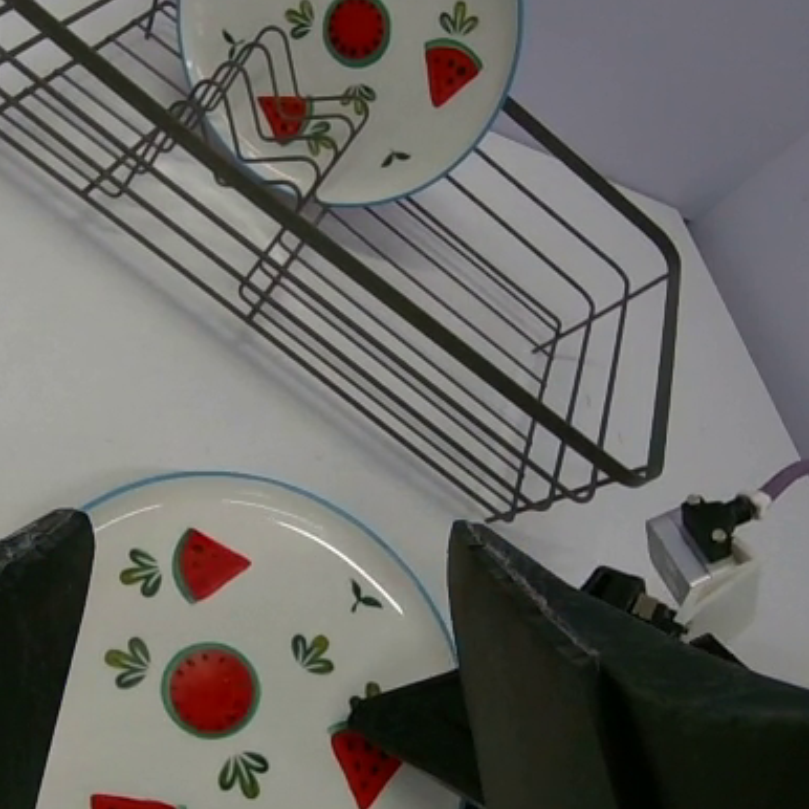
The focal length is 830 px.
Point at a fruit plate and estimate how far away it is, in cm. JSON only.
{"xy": [397, 22], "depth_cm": 47.8}
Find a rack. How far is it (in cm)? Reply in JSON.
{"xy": [495, 332], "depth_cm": 60.3}
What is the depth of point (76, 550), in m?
0.144
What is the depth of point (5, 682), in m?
0.109
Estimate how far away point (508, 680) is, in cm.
10.6
